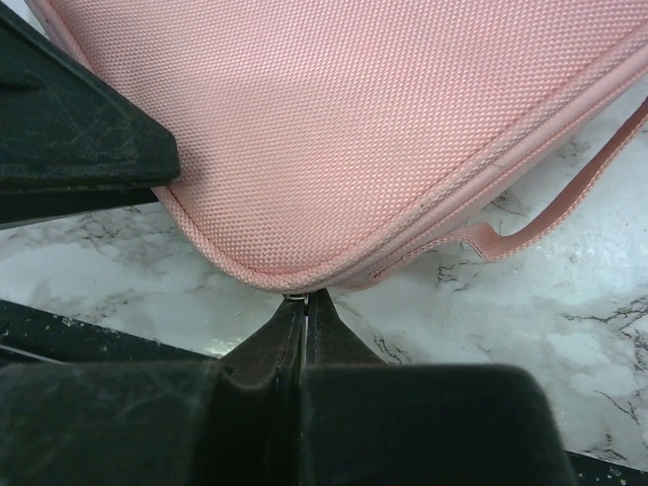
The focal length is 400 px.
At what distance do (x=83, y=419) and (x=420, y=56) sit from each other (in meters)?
0.11

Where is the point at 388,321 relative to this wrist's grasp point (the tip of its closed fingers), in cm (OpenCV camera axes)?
(3.7, 1.9, 5.3)

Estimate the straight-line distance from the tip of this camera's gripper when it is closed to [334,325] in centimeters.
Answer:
4.6

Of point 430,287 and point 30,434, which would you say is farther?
point 430,287

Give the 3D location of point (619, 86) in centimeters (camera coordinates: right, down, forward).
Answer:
(7.8, -4.2, 10.4)

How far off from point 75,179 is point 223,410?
0.257ft

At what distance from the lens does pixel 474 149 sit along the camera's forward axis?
10.4 centimetres

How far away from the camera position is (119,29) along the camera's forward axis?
137mm

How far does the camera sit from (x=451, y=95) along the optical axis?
106 millimetres

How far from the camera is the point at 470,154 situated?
0.10 metres

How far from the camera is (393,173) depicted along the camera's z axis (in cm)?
10.7

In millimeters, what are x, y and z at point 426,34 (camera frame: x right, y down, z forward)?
(28, -59, 110)

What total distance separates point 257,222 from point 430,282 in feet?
0.38

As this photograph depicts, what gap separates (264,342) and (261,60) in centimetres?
8.5

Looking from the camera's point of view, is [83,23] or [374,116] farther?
[83,23]

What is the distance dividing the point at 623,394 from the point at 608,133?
0.407 ft

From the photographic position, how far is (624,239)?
186mm

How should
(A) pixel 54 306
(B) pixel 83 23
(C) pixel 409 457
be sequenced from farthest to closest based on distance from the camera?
(A) pixel 54 306, (B) pixel 83 23, (C) pixel 409 457

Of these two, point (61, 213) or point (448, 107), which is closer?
point (448, 107)

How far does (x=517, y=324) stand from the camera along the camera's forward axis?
19.1 cm

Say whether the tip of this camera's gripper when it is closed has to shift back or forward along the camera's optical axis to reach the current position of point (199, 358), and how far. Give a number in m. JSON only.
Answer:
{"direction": "forward", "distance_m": 0.068}

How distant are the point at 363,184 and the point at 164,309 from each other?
162 millimetres

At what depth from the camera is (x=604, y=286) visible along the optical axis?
0.19m

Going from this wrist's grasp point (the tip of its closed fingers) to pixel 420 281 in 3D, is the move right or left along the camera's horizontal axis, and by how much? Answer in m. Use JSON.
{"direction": "right", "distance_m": 0.053}

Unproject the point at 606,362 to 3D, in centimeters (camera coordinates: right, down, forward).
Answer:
(13.0, 5.5, 18.2)

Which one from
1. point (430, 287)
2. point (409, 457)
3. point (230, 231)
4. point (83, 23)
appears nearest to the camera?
point (409, 457)

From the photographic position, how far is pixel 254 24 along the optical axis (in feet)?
0.41
